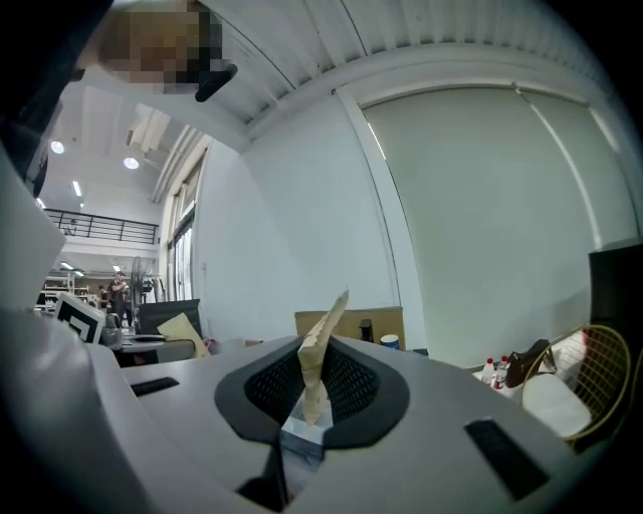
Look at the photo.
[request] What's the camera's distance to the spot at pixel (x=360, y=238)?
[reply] The camera is 30.4 in from the spot at pixel (x=360, y=238).
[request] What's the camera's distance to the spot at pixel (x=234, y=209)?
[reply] The camera is 51.6 in from the spot at pixel (x=234, y=209).
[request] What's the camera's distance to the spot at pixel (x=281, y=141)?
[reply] The camera is 43.8 in from the spot at pixel (x=281, y=141).
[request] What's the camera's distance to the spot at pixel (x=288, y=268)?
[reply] The camera is 37.6 in from the spot at pixel (x=288, y=268).
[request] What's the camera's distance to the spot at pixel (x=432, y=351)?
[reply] The camera is 25.8 in from the spot at pixel (x=432, y=351).
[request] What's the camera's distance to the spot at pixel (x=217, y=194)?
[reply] The camera is 60.8 in from the spot at pixel (x=217, y=194).
